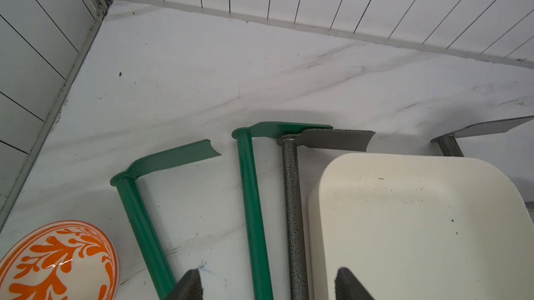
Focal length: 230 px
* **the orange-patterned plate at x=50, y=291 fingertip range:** 11.0 in
